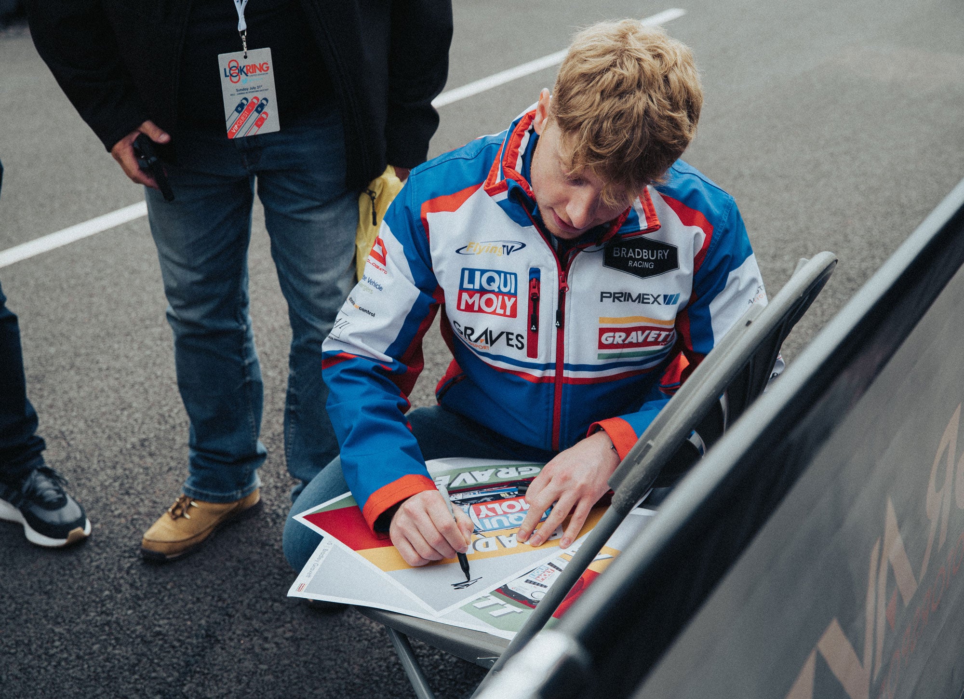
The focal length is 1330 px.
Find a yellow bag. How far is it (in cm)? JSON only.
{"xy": [373, 213], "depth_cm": 222.0}
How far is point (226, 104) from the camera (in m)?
2.061
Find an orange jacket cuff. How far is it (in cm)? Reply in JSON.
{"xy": [394, 495], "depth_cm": 170.8}
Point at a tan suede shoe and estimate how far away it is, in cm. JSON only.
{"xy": [193, 524], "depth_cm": 242.0}
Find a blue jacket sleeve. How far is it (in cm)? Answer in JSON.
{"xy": [383, 362], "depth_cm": 185.4}
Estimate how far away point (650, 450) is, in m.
1.291
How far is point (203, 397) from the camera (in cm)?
232.8
